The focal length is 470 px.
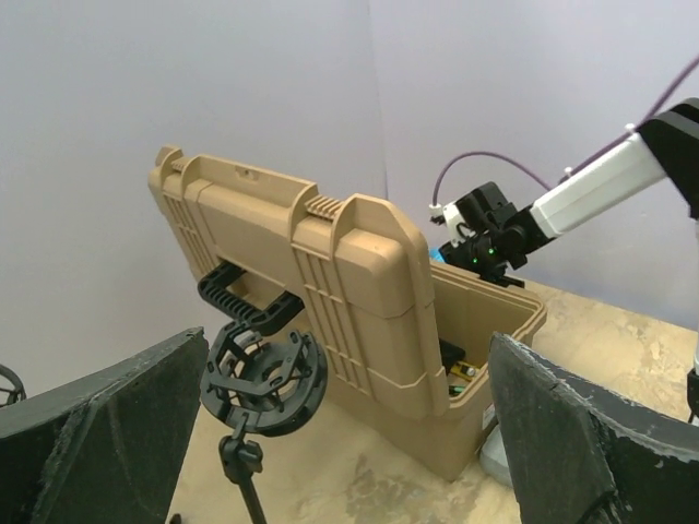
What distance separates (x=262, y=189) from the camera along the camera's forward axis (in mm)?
477

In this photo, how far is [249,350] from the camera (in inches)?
17.19

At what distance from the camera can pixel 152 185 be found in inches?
24.06

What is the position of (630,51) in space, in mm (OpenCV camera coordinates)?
(425, -317, 683)

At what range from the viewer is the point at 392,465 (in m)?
0.64

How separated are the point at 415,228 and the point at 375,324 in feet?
0.31

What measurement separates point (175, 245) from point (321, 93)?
413 millimetres

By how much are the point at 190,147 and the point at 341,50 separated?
383 mm

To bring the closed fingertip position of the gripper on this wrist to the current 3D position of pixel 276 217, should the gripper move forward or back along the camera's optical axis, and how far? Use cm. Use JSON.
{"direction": "forward", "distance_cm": 29.4}

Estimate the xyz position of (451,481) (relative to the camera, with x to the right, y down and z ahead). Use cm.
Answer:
(13.4, 28.8, 60.2)

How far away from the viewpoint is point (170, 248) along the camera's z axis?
2.624ft

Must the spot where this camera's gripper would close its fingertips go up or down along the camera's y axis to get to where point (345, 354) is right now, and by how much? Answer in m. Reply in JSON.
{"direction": "down", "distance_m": 0.068}

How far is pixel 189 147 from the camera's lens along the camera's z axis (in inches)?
30.51

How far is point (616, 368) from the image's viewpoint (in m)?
0.73

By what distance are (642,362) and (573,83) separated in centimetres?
47.1

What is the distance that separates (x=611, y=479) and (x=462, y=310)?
66.4 cm

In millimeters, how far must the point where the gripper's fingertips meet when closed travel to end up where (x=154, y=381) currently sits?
57

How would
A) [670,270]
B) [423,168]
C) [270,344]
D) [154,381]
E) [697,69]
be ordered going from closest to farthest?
[154,381]
[270,344]
[697,69]
[670,270]
[423,168]

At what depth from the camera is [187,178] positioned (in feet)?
1.82

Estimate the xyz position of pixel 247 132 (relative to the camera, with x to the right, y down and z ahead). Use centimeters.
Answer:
(-18.0, -22.9, 84.5)

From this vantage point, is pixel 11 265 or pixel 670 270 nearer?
pixel 11 265

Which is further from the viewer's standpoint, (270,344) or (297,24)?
(297,24)

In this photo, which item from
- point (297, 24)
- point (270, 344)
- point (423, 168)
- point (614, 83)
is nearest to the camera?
point (270, 344)

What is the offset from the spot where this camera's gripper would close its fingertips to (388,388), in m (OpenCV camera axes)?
(0.038, 0.097, 0.305)

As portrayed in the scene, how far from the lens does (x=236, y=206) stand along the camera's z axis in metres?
0.49

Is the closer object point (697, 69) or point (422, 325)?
point (422, 325)

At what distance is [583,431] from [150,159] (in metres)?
0.76
